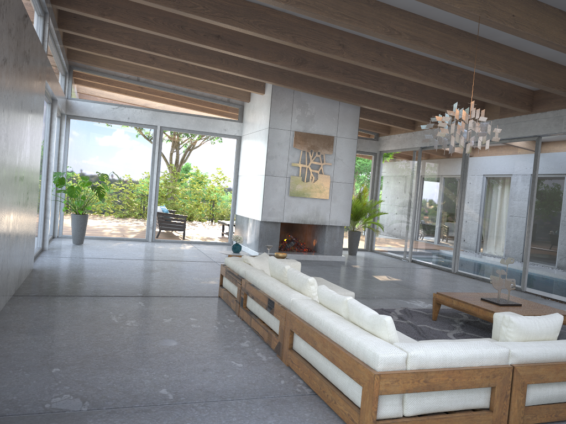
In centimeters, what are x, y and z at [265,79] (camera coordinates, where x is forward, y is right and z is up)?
(926, -34, 250)

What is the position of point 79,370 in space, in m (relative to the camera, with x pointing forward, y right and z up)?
(3.44, -1.43, -1.12)

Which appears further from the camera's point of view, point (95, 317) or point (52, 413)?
point (95, 317)

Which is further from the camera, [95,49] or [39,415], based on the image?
[95,49]

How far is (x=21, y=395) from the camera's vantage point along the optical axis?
9.82ft

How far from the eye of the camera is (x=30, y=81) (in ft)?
18.3

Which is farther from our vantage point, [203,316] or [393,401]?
[203,316]

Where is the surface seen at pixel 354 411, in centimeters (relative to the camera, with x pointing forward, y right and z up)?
(286, 41, -117)

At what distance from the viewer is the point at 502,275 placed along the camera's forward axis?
29.8ft

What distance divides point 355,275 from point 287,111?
12.0ft

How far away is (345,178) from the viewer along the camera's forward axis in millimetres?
10646

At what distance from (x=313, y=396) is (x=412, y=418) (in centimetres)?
76

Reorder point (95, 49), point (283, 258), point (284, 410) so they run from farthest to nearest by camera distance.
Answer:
point (95, 49)
point (283, 258)
point (284, 410)

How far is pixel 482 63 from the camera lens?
664cm

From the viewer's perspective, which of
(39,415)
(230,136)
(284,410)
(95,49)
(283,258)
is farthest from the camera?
(230,136)

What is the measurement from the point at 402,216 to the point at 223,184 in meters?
4.46

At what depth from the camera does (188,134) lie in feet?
37.9

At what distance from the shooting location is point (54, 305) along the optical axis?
16.8 ft

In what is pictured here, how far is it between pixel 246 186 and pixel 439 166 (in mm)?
4395

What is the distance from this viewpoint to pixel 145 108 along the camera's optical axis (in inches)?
439

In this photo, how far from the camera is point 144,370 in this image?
3543mm

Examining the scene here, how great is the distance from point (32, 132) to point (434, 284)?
6.72m

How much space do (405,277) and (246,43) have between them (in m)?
5.04
